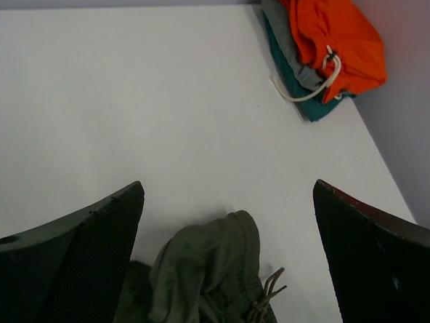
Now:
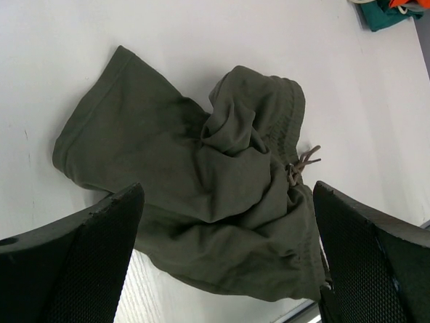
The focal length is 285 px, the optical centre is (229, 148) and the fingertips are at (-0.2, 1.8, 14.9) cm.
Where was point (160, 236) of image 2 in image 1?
out of view
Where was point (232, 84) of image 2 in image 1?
[174, 253]
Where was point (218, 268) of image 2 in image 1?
out of view
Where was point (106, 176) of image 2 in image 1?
out of view
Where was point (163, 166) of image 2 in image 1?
out of view
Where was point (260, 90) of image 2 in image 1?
[206, 245]
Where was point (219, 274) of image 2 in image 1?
out of view
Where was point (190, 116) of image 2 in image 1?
[138, 281]
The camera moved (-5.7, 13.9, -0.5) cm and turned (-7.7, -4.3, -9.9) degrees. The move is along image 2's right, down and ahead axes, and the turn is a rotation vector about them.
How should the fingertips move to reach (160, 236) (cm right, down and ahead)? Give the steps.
Same point in image 1: out of view, so can't triangulate
Depth ≈ 29.9 cm
Right of the camera = (x - centre x) · depth / focal length = (160 - 229) · 29.9 / 285 = -7.2 cm
Down from the camera = (y - centre y) · depth / focal length = (236 - 148) · 29.9 / 285 = 9.2 cm
From the fingertips = (right, down, depth) - fingertips = (-7.2, 9.2, 29.9) - (-0.2, 1.8, 14.9) = (-7.0, 7.4, 15.0) cm
If I closed now, would that point be between the fingertips? no
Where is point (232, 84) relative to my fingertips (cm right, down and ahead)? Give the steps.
Same point in image 1: (174, 253)
Lens distortion: small
Corrected for the turn = (174, 253) rotated by (7.7, 4.3, 9.9) degrees = (184, 202)
Disparity in y = 202 - 84 = 118 px
Pixels from centre = 202 - 148 = 54 px
Depth = (focal length · move down - pixels from centre · move ahead) / disparity = (285 · 13.9 - 54 · (-0.5)) / 118 = (3961.5 - (-27)) / 118 = 3988.5 / 118 = 33.8 cm
Right of the camera = (x - centre x) · depth / focal length = (232 - 229) · 33.8 / 285 = 0.4 cm
Down from the camera = (y - centre y) · depth / focal length = (84 - 148) · 33.8 / 285 = -7.6 cm
From the fingertips = (right, down, depth) - fingertips = (0.4, -7.6, 33.8) - (-0.2, 1.8, 14.9) = (0.6, -9.4, 18.9) cm
If I closed now, would that point be between the fingertips? no
